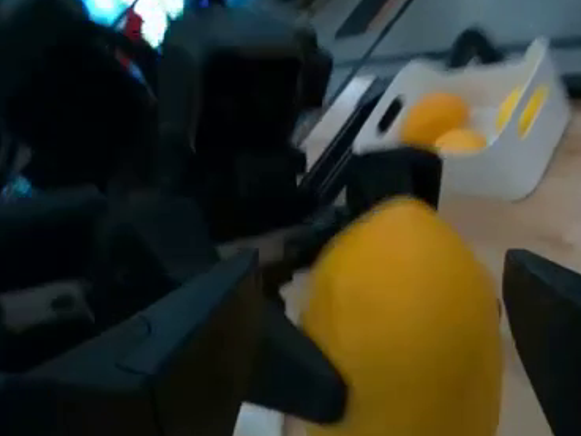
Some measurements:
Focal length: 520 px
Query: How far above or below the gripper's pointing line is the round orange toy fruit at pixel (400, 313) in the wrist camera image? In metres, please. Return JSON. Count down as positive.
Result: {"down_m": 0.016}
